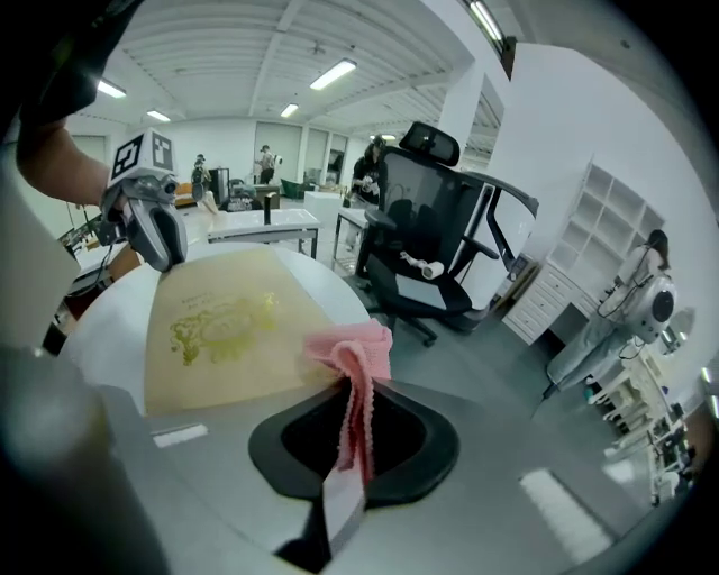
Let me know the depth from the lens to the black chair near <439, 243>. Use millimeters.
about 1030 mm
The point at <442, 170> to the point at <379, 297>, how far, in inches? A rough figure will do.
about 34 in
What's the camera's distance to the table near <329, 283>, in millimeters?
about 274 mm
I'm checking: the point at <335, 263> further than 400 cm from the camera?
no
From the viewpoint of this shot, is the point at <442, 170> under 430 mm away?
no
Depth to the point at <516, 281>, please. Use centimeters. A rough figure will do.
about 131 cm
